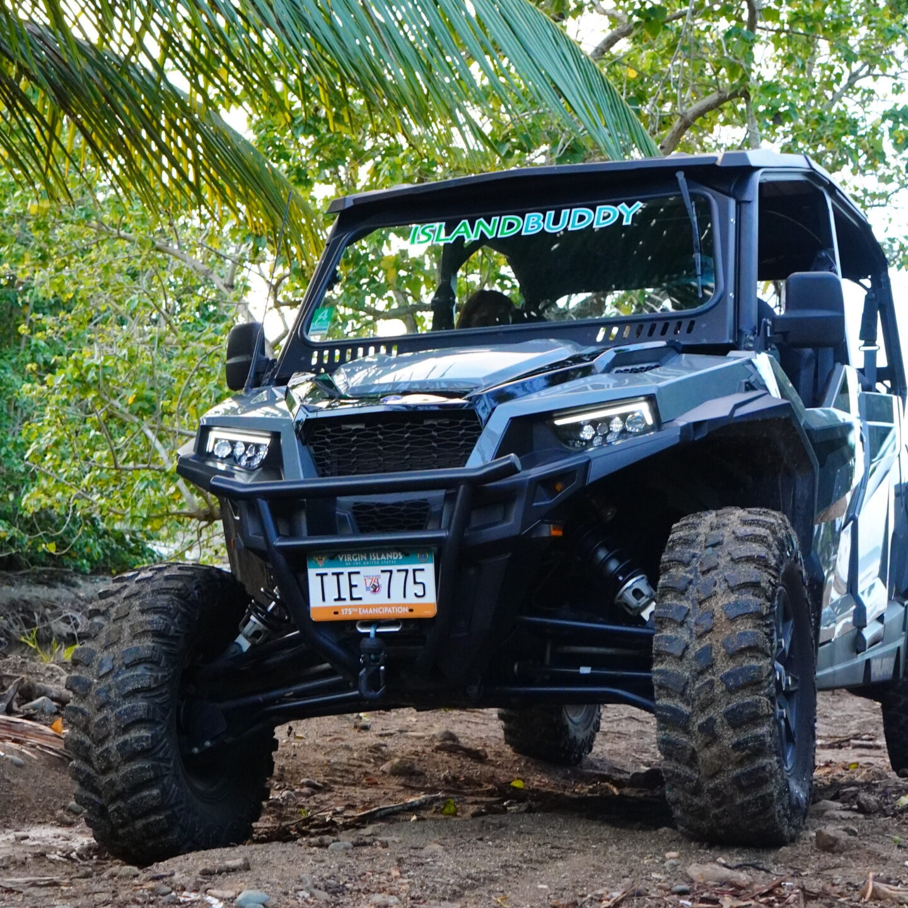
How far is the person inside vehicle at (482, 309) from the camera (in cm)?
500.8
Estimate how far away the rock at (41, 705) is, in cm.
674.6
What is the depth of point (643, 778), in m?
5.863
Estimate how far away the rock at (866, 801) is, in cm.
471.7
